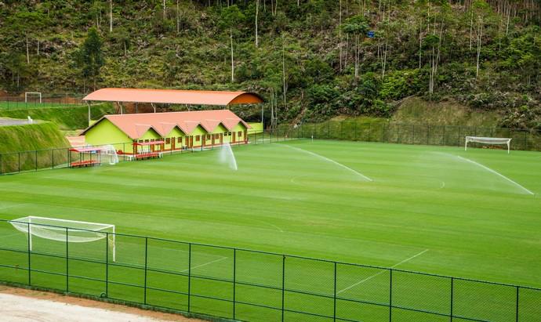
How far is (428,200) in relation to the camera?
55562mm

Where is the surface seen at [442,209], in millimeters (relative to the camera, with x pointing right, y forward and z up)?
(12070, 51812, -3409)

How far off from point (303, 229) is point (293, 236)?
194 cm

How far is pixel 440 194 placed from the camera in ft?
191

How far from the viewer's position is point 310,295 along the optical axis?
31.3 meters

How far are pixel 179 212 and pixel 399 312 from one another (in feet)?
75.9

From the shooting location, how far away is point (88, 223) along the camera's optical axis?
35875mm

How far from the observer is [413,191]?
5956 cm

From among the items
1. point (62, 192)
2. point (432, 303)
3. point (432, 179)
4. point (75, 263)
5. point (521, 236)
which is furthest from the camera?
point (432, 179)

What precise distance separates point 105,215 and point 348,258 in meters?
17.6

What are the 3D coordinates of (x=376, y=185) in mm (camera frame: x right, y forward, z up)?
(9010, 62656, -2061)

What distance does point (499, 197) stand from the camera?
5716 cm

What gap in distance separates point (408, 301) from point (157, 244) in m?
15.3

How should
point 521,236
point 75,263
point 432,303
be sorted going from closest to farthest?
point 432,303 → point 75,263 → point 521,236

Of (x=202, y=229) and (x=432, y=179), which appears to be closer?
(x=202, y=229)

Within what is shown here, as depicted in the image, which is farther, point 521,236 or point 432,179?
point 432,179

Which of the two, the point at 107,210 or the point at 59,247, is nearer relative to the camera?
the point at 59,247

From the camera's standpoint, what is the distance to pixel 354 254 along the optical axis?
38562 mm

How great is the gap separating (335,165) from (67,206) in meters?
32.5

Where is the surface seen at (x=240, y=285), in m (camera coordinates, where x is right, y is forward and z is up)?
(-1.34, 32.88, -5.55)

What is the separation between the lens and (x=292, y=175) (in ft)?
224

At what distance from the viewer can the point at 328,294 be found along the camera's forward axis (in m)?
30.9

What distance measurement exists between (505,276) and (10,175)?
45949mm
